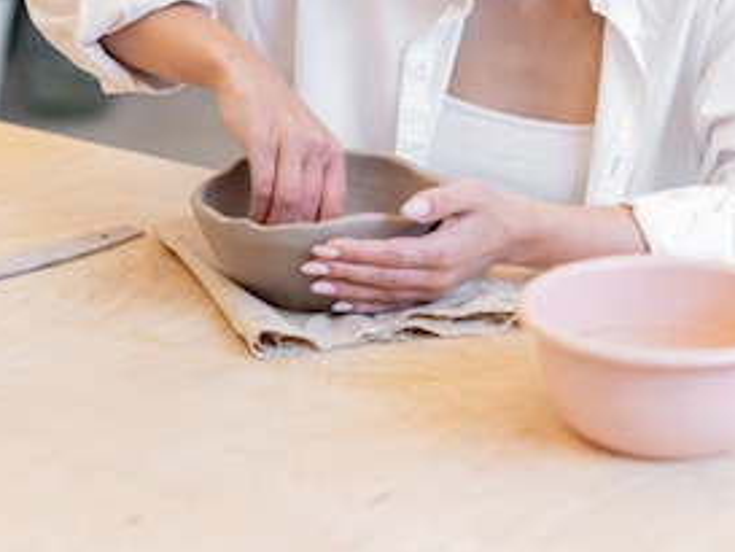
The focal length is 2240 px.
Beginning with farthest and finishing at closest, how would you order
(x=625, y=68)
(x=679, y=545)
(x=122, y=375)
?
(x=625, y=68) > (x=122, y=375) > (x=679, y=545)

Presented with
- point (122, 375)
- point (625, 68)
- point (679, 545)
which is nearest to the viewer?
point (679, 545)

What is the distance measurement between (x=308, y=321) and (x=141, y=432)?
0.20 metres

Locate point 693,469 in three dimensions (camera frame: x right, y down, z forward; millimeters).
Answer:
(195, 117, 1365)

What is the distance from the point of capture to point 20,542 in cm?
126

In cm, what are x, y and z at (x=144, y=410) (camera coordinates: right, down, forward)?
(-14, 9, 144)

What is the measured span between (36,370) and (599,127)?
1.95 feet

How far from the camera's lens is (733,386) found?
1.34m

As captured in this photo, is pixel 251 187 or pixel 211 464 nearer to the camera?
pixel 211 464

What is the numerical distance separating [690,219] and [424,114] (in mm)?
375

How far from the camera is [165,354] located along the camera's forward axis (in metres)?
1.53

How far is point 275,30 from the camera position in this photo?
209cm

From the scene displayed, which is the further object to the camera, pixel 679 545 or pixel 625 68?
pixel 625 68

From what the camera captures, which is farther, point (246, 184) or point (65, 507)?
point (246, 184)

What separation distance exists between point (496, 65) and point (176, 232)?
37 centimetres

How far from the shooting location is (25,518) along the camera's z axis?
50.8 inches

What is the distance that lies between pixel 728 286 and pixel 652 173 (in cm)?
47

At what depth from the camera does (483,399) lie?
1.47 m

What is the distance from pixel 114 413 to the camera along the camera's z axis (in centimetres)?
144

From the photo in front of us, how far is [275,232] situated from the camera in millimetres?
1554

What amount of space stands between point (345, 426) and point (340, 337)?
0.44 feet

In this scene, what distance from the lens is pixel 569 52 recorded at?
1.93 meters

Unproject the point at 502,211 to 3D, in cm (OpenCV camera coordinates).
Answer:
(9, -5, 160)
